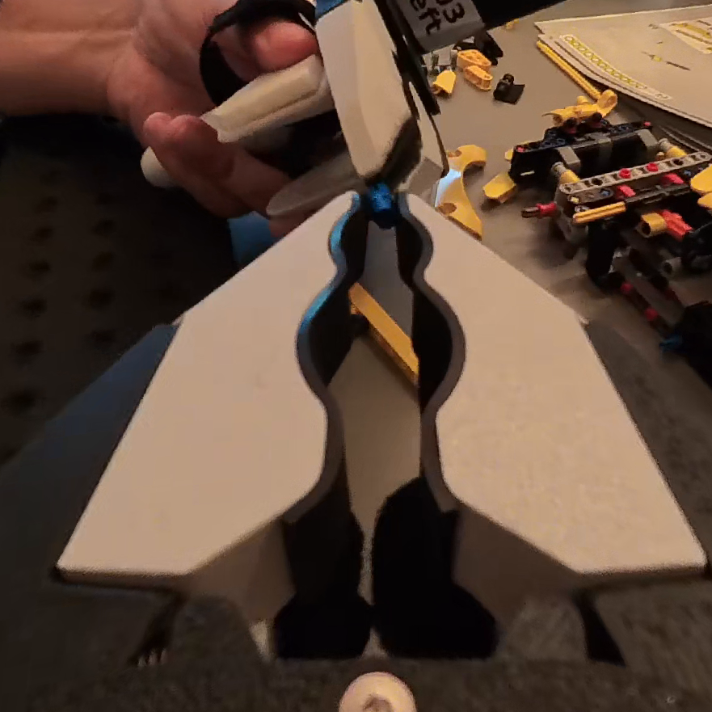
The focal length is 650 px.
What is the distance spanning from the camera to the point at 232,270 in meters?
0.263

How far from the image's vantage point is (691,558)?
0.218 feet

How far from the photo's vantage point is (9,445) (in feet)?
0.676

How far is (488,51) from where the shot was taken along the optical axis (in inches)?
16.59

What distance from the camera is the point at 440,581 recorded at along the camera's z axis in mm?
202

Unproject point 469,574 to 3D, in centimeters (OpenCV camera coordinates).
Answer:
(1.3, 2.3, 7.6)

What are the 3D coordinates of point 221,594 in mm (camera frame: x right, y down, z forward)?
(-13, 23, 69)

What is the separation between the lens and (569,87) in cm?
39.7

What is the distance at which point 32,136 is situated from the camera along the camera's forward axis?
0.313 metres

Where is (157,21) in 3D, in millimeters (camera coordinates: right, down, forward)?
(-76, -130, 237)

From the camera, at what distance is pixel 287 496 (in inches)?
2.92

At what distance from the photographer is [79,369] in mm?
225
